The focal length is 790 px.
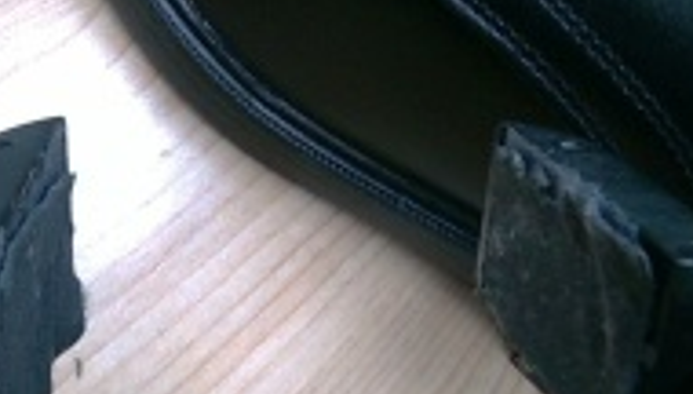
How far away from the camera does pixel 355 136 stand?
0.154m

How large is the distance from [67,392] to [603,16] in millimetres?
107

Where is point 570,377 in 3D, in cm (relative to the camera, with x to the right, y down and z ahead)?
(2.3, 1.9, 9.1)

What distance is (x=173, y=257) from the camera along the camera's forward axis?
6.03 inches

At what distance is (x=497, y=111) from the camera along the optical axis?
135 millimetres

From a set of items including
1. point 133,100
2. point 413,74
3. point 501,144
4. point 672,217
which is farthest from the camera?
point 133,100

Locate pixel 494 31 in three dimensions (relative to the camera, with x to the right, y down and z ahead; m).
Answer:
(0.022, -0.026, 0.128)

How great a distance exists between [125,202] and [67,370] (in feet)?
0.113

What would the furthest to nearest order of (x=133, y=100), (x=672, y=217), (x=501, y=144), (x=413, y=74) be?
(x=133, y=100) → (x=413, y=74) → (x=501, y=144) → (x=672, y=217)

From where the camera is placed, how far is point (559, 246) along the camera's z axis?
92mm

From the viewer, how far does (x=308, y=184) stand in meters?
0.169

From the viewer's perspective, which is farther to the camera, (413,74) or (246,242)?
(246,242)

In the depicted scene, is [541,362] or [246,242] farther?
[246,242]

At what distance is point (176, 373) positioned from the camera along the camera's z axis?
14.6 centimetres

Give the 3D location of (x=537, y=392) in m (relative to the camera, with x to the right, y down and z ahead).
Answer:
(0.039, 0.041, 0.179)

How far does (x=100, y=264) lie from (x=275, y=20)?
0.057m

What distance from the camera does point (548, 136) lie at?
0.109m

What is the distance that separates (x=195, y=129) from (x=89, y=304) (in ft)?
0.143

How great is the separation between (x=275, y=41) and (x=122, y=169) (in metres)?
0.040

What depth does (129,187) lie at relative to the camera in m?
0.154

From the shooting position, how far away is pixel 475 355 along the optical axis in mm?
176

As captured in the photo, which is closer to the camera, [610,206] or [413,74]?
[610,206]
